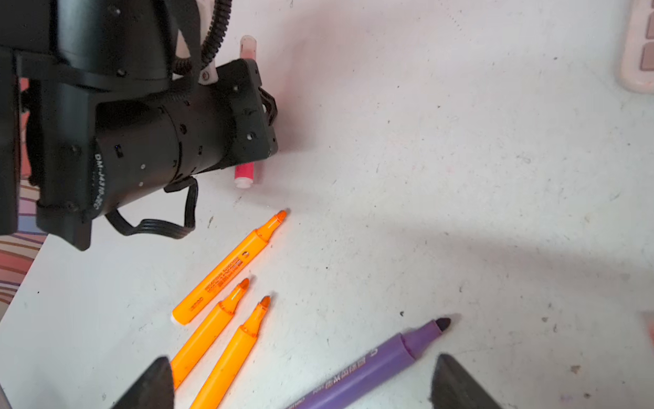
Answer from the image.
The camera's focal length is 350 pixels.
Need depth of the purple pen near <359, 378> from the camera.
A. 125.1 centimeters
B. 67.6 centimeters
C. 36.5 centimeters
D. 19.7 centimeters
D. 19.7 centimeters
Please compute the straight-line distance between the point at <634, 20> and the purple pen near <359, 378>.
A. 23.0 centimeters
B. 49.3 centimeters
A. 23.0 centimeters
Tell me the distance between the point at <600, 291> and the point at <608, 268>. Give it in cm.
1.1 centimeters
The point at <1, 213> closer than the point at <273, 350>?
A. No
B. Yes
B. Yes
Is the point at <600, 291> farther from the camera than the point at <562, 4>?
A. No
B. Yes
A. No
